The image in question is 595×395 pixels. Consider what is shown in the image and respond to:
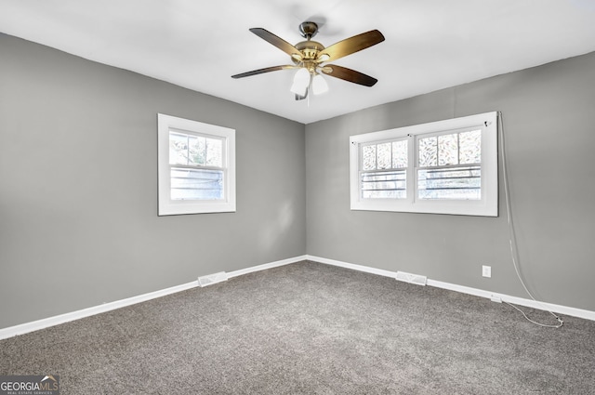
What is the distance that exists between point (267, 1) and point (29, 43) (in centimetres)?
218

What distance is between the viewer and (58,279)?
2609mm

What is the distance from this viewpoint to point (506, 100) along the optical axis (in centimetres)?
310

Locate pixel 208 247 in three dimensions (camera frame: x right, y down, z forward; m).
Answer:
(-1.18, 0.67, 3.79)

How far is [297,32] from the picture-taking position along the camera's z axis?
2.32 m

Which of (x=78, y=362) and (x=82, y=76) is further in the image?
(x=82, y=76)

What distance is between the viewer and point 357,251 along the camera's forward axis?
4.44 m

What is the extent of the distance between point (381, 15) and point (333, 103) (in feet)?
6.45

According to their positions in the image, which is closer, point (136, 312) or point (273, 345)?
point (273, 345)

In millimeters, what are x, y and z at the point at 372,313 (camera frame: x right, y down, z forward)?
(739, 1148, 2814)

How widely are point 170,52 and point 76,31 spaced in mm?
705

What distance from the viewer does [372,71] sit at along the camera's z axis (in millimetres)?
3039

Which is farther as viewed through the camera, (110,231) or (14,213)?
(110,231)

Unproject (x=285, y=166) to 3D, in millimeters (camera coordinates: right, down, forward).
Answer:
(-197, -520, 4828)

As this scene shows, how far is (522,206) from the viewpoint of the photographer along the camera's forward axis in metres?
3.01

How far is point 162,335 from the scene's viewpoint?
2.38 m

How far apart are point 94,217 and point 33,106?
109 cm

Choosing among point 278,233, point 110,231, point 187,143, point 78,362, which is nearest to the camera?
point 78,362

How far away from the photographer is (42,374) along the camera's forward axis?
1865mm

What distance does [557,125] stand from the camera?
9.24ft

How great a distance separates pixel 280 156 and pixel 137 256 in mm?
2559

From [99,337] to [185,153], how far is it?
6.98 ft

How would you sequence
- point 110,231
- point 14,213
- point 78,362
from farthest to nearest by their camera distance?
point 110,231
point 14,213
point 78,362
